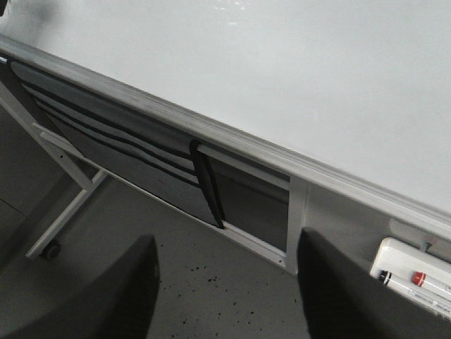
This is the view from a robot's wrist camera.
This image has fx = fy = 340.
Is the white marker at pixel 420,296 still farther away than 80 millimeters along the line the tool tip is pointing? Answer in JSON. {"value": true}
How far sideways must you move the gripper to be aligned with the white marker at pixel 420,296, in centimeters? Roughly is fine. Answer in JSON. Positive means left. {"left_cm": -20}
